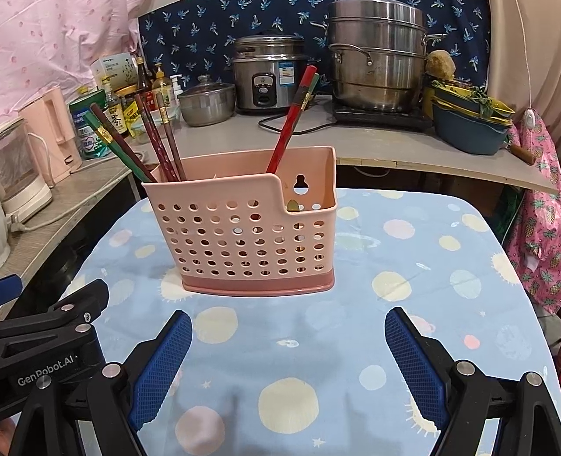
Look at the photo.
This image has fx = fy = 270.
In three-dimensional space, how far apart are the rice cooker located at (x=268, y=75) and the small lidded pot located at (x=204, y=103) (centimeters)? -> Roughly 20.5 cm.
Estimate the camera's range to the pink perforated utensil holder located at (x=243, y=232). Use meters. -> Roughly 0.255 m.
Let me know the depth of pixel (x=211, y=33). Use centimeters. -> Roughly 87.2 cm.
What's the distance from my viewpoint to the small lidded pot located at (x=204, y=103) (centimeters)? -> Roughly 73.2 cm.
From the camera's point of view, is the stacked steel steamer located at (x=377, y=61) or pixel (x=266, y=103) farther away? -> Pixel (x=266, y=103).
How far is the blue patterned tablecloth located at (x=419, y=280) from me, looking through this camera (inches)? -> Roughly 11.5 in.
